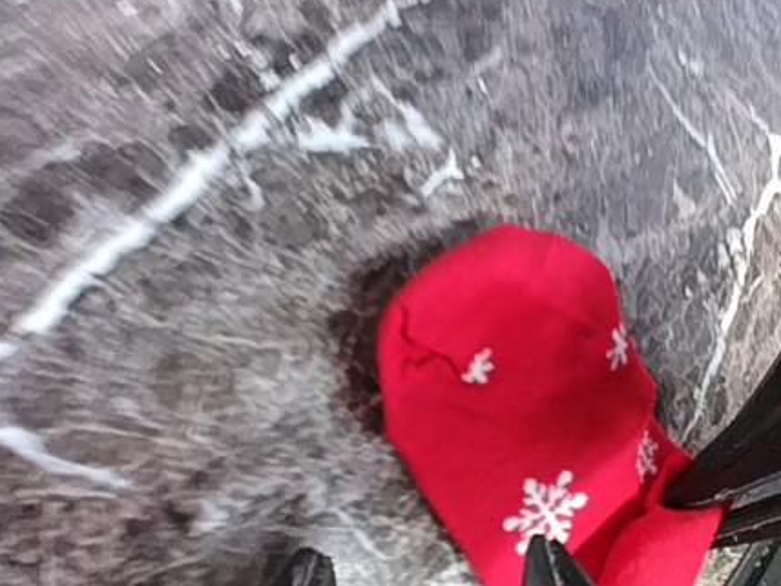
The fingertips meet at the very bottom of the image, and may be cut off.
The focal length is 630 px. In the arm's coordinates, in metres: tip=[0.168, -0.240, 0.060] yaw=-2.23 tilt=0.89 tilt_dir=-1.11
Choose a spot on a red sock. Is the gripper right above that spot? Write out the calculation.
Red sock: at (517, 387)
Spot straight below the gripper: (320, 533)
Gap right in the picture ≈ 0.049 m
Gap up in the picture ≈ 0.036 m
Picture right, in the arm's axes = (cos(yaw), sin(yaw)) = (cos(-2.23), sin(-2.23)) = (-0.612, -0.790)
Picture up, in the arm's axes = (-sin(yaw), cos(yaw)) = (0.790, -0.612)
Move = gap right · picture right + gap up · picture up = 0.049 · (-0.612, -0.790) + 0.036 · (0.790, -0.612) = (-0.002, -0.061) m
Target = tip + move = (0.168, -0.240) + (-0.002, -0.061) = (0.166, -0.301) m
Distance to move = √((-0.002)² + (-0.061)²) = 0.061 m
Lined up (within 0.02 m)? 0.061 ≥ 0.02, so no
